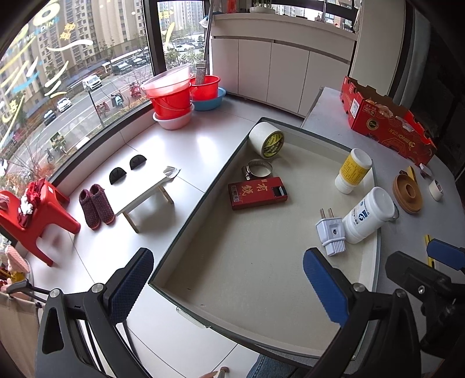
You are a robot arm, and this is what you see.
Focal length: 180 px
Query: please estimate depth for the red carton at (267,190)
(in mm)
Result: approx. 211 millimeters
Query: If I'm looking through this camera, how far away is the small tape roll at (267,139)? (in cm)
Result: approx. 22.7 centimeters
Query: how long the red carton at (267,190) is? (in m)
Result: approx. 0.068 meters
